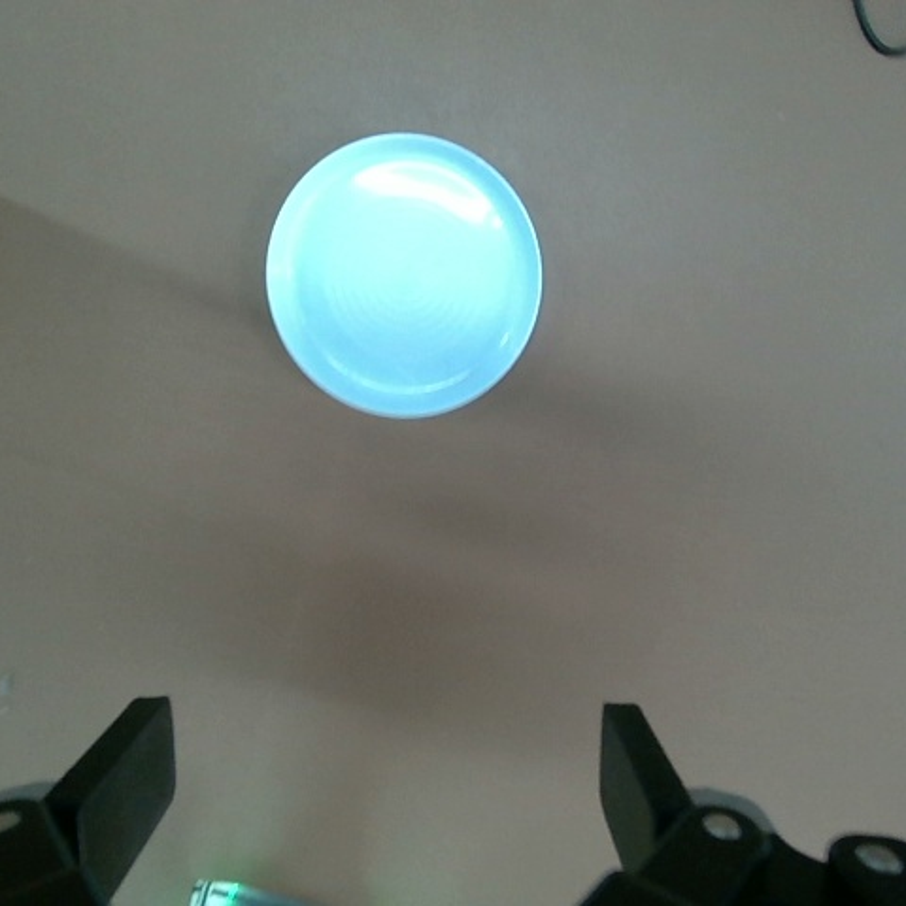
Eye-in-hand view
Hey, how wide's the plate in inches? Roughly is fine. About 7 inches.
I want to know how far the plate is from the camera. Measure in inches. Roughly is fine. Approximately 20 inches.
